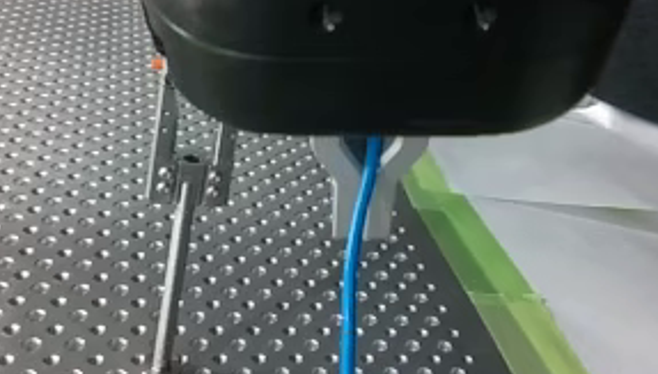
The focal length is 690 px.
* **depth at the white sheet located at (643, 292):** 503 millimeters
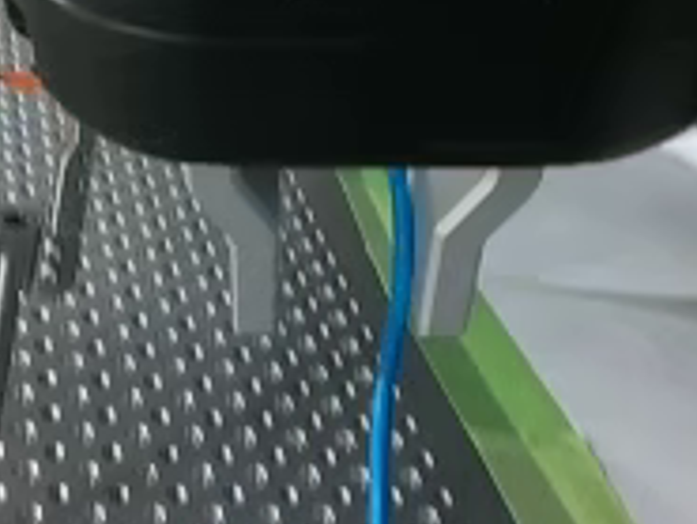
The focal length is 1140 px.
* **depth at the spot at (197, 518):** 378 millimeters
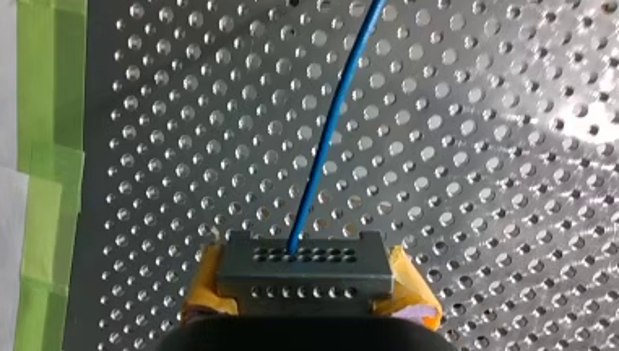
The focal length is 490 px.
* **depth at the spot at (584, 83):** 294 millimeters
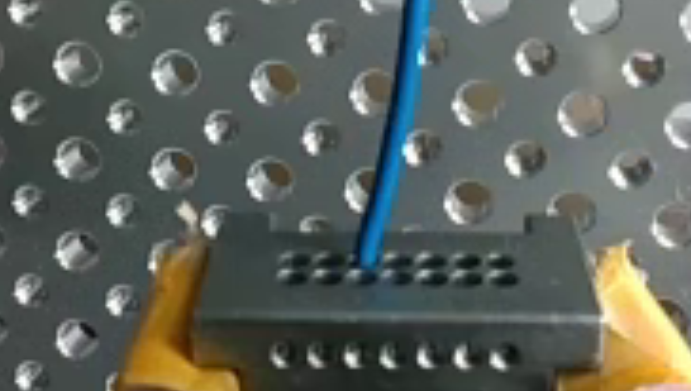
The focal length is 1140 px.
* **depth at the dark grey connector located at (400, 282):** 121 millimeters
